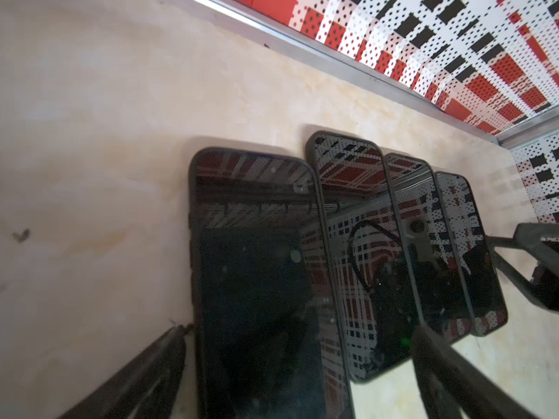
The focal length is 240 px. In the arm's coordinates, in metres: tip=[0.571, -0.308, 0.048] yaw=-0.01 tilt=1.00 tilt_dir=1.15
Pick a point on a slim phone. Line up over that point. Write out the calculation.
Slim phone: pixel (269, 351)
Where the gripper would land: (271, 339)
Offset right in the picture: about -0.001 m
Offset up in the picture: about -0.004 m
Picture right, in the arm's axes = (cos(yaw), sin(yaw)) = (cos(-0.01), sin(-0.01)) = (1.000, -0.010)
Picture up, in the arm's axes = (-sin(yaw), cos(yaw)) = (0.010, 1.000)
Move = offset right * picture right + offset up * picture up = -0.001 * (1.000, -0.010) + (-0.004) * (0.010, 1.000) = (-0.001, -0.004) m
Goal = tip + move = (0.571, -0.308) + (-0.001, -0.004) = (0.570, -0.312) m
Length of the move = sqrt((-0.001)^2 + (-0.004)^2) = 0.004 m
Already lined up (within 0.02 m)? 0.004 < 0.02, so yes
